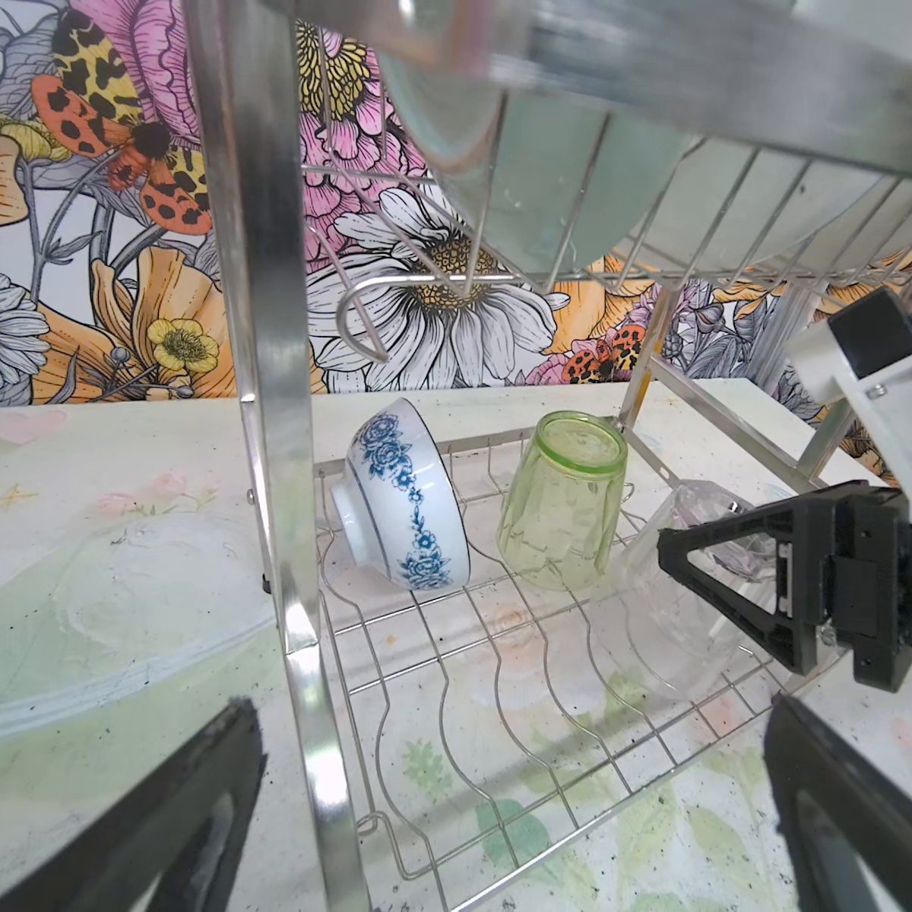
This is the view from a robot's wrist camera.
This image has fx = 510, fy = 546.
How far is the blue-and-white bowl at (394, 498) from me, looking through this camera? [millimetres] I'd say 275 mm.
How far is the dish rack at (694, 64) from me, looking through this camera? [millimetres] I'd say 55 mm.
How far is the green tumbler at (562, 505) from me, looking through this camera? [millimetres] I'd say 320 mm.
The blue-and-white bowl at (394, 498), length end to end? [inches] around 3.8 in
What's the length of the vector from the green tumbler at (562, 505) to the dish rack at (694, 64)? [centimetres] It comes to 27.6 cm.
